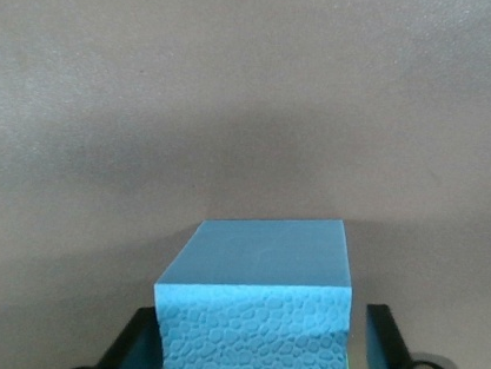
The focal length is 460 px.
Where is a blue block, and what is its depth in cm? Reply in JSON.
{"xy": [252, 301], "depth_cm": 13.2}
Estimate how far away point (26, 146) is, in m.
0.191
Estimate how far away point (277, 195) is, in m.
0.189
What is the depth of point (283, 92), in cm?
18.1
